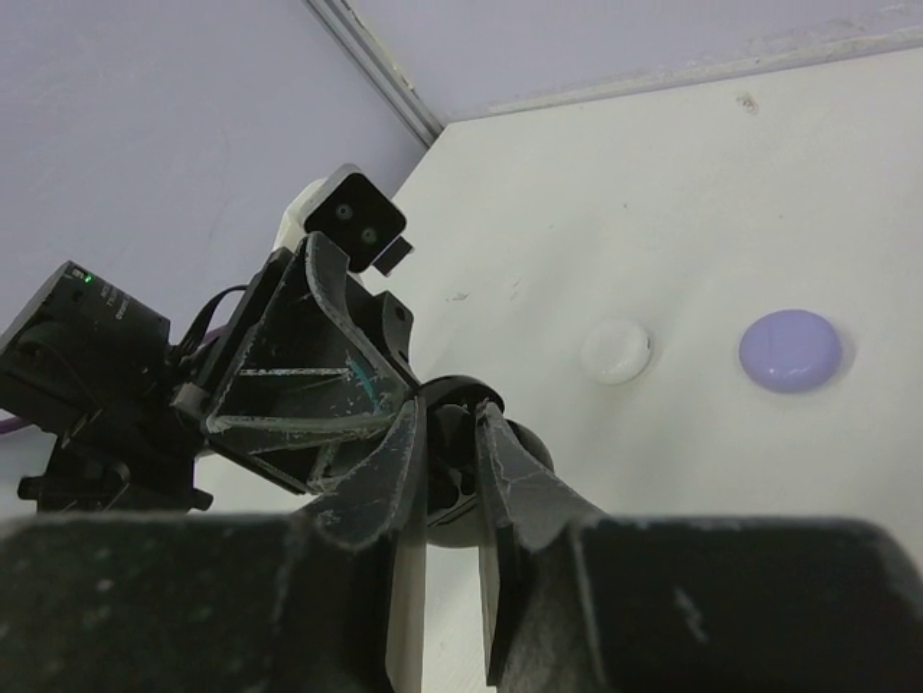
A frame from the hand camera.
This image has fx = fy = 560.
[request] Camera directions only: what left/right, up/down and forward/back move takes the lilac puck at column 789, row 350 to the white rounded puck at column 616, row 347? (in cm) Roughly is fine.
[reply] 7 to the left; 0 up; 9 forward
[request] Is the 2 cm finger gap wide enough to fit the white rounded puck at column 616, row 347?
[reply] No
